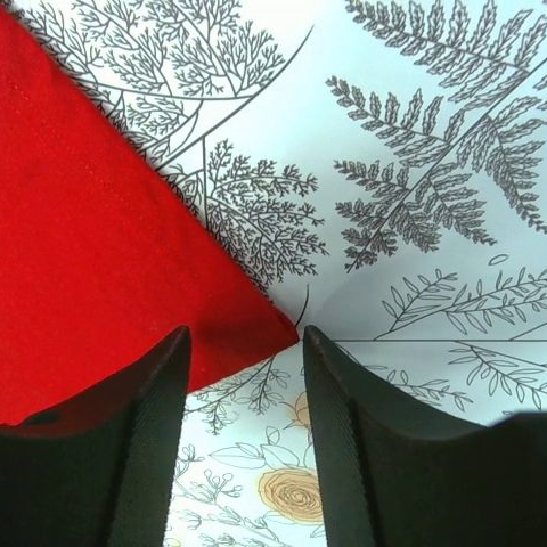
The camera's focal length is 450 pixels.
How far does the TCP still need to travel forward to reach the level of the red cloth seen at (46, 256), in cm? Roughly 3 centimetres.
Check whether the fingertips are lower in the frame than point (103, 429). No.
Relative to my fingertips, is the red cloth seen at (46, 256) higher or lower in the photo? The red cloth seen at (46, 256) is higher in the photo.
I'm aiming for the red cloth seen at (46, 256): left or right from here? From what I can see, left.
